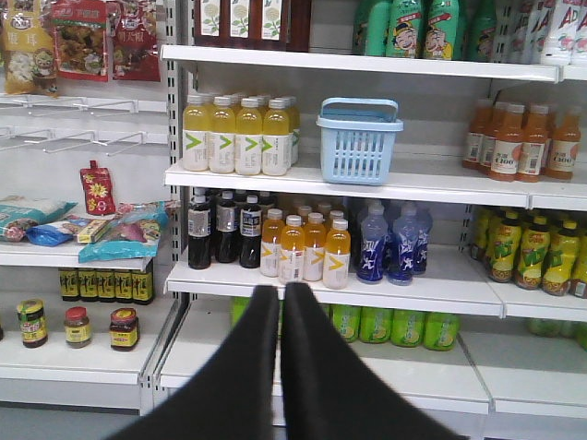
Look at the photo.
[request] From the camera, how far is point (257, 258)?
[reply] Estimated at 128.9 centimeters.
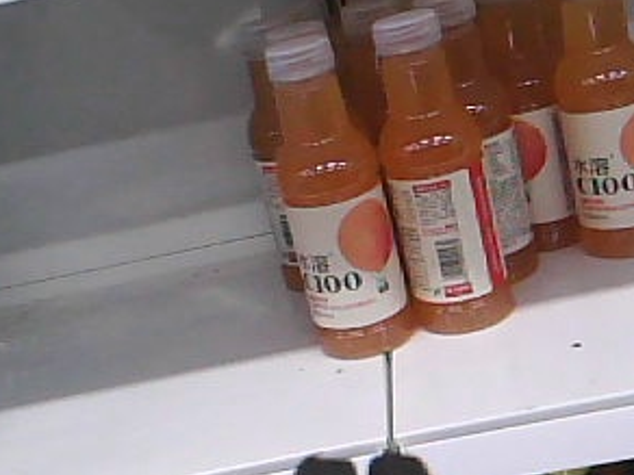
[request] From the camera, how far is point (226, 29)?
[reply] Estimated at 84.4 centimeters.
